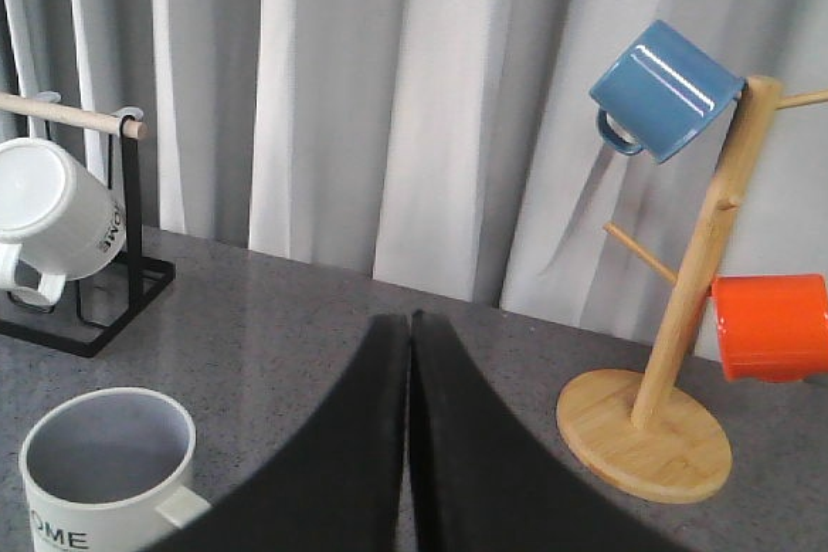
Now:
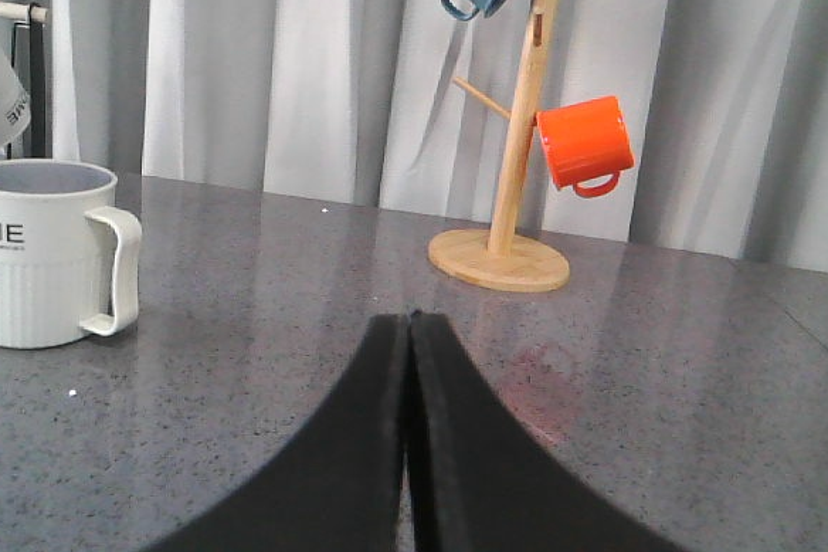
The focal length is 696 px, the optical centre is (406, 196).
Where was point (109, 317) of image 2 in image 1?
out of view
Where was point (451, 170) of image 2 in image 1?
[590, 283]
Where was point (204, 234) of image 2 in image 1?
[305, 373]
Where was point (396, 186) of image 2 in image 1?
[522, 288]
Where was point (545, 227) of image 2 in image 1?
[700, 352]
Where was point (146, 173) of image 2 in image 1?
[252, 249]
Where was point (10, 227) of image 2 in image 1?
[72, 535]
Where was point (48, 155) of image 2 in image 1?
[154, 227]
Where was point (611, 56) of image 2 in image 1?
[814, 175]
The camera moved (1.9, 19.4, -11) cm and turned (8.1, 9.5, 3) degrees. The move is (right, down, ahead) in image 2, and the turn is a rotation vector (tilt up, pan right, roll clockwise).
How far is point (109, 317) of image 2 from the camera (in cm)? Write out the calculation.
Same point in image 1: out of view, so can't triangulate
Depth ~ 43.5 cm
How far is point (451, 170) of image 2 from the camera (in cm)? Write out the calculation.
Same point in image 1: (590, 283)
Lens distortion: small
Without the rotation = (590, 283) rotated by (-8.1, -9.5, -3) degrees = (481, 375)
Parallax in y = 375 - 170 = 205 px
Pixels from centre = 375 - 196 = 179 px
Depth = (focal length * move down - pixels from centre * move ahead) / parallax = (696 * 19.4 - 179 * (-11)) / 205 = (13502.4 - (-1969)) / 205 = 15471.4 / 205 = 75.5 cm
